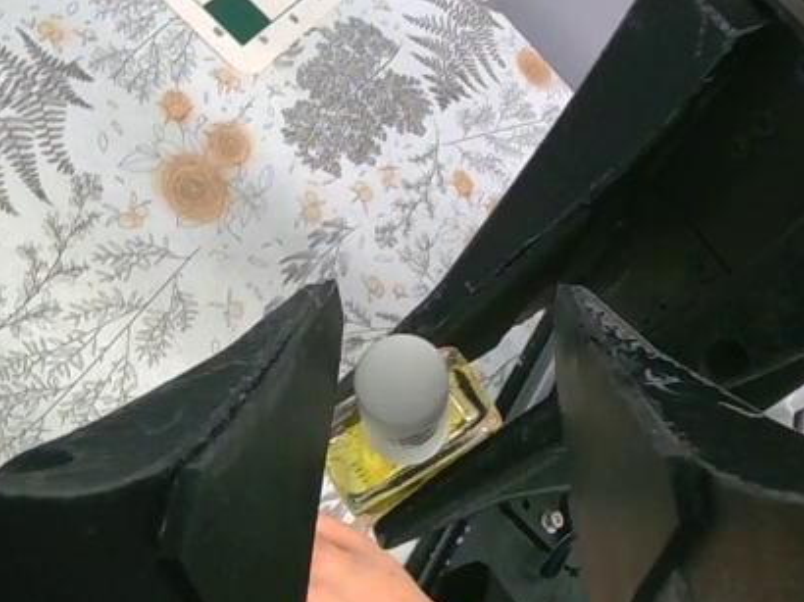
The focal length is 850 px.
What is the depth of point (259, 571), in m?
0.084
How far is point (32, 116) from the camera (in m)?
0.457
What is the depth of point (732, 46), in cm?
14.6
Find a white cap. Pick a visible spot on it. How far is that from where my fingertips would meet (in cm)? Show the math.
Where the fingertips would meet: at (440, 301), depth ~ 14.9 cm
White cap: at (399, 381), depth ~ 13.8 cm
Ahead = object depth - fingertip depth = 13.8 - 14.9 = -1.1 cm
Right of the fingertips ~ -0.7 cm
Down from the fingertips ~ 1.2 cm
Straight-line distance = sqrt(ahead**2 + right**2 + down**2) = sqrt((-1.1)**2 + (-0.7)**2 + 1.2**2) = 1.8 cm
